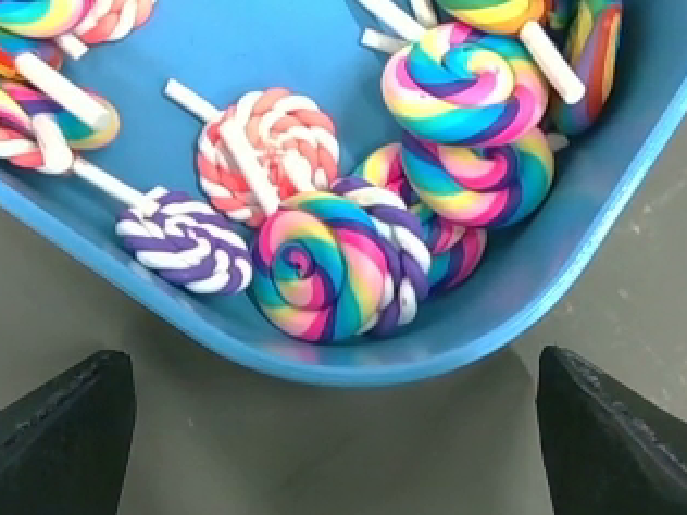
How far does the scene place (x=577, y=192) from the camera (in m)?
0.16

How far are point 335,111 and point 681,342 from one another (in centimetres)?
9.3

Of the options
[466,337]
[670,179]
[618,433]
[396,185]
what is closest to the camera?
[618,433]

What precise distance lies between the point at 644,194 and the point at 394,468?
8.4 cm

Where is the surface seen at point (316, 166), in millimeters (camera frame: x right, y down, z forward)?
(-6, -19, 178)

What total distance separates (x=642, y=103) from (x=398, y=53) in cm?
4.7

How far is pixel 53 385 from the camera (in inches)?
4.89

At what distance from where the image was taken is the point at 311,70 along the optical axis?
0.18 meters

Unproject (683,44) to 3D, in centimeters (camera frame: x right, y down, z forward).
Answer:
(5.9, -3.7, 14.9)

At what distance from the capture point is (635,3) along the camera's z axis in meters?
0.17

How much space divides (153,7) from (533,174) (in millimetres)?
87

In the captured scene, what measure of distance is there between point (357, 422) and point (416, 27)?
0.277 ft

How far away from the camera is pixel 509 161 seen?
16.9cm

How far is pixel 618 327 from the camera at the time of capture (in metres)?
0.19

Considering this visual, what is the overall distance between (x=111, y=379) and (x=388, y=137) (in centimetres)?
8.1

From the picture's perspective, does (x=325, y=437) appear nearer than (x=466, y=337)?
No

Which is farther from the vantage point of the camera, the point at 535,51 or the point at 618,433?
the point at 535,51

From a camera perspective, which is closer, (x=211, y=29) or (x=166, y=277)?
(x=166, y=277)

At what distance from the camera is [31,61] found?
0.15 m

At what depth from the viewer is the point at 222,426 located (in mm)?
182

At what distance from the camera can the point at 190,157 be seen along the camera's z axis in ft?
0.59

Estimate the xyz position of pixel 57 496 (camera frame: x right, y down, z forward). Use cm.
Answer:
(-3.7, 3.1, 10.9)

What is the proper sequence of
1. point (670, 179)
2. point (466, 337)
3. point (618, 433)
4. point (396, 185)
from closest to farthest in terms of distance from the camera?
point (618, 433) < point (466, 337) < point (396, 185) < point (670, 179)
